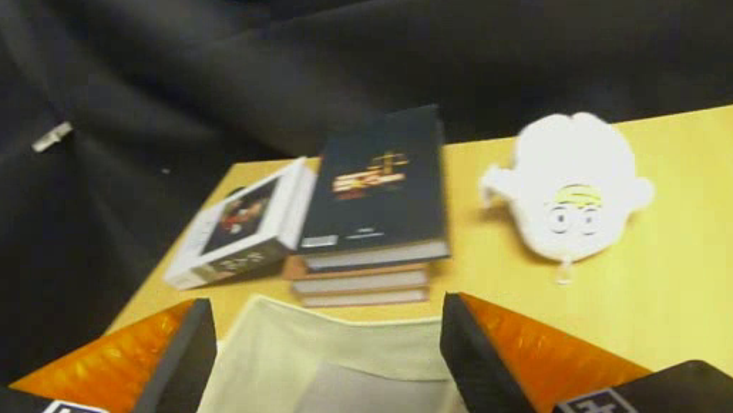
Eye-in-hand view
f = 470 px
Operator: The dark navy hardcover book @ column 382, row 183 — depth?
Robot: approximately 54.7 cm
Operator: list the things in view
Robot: Stacked books, a white book or box with a dark picture, a white plush toy, a pale fabric-like bin, orange gripper fingers, a wooden table and black cloth.
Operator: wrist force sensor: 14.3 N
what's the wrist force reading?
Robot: The wrist force sensor reads 14.3 N.
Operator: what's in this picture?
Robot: A robot gripper with orange fingers is over a light wooden table holding a stack of books, a white book or box, a white plush toy with a face, and a pale fabric-like container, with black cloth behind.
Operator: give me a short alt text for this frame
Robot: Gripper facing a tabletop of books and a plush
